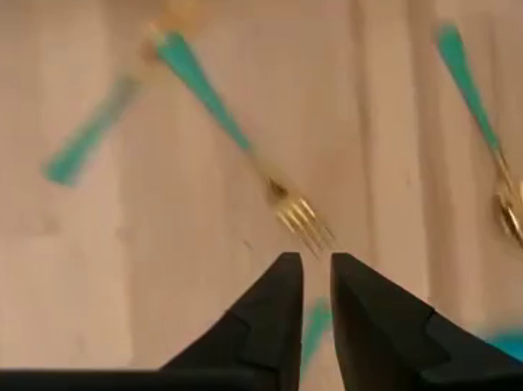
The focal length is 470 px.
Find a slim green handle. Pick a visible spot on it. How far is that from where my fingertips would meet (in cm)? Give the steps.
Where the fingertips would meet: at (324, 273), depth ≈ 11.0 cm
Slim green handle: at (63, 167), depth ≈ 34.2 cm
Ahead = object depth - fingertip depth = 34.2 - 11.0 = 23.2 cm
Right of the fingertips ≈ -16.9 cm
Down from the fingertips ≈ -3.7 cm
Distance = √(ahead² + right² + down²) = √(23.2² + (-16.9)² + (-3.7)²) = 28.9 cm
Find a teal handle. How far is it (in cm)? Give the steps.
Pixel: (176, 51)
Edge pixels: (164, 38), (251, 146)
Size in the image = √((251 - 164)² + (146 - 38)²) = 139 px
Actual size ≈ 10.3 cm
Distance = focal length · actual size / size in the image = 470 · 10.3 / 139 = 34.8 cm
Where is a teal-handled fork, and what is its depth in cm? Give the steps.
Pixel: (294, 210)
Edge pixels: (156, 30), (323, 250)
Size in the image = √((323 - 156)² + (250 - 30)²) = 276 px
Actual size ≈ 21.0 cm
Distance = focal length · actual size / size in the image = 470 · 21.0 / 276 = 35.8 cm
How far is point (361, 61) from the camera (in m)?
0.37
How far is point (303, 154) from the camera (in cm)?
36.8
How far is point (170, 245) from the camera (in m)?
0.35
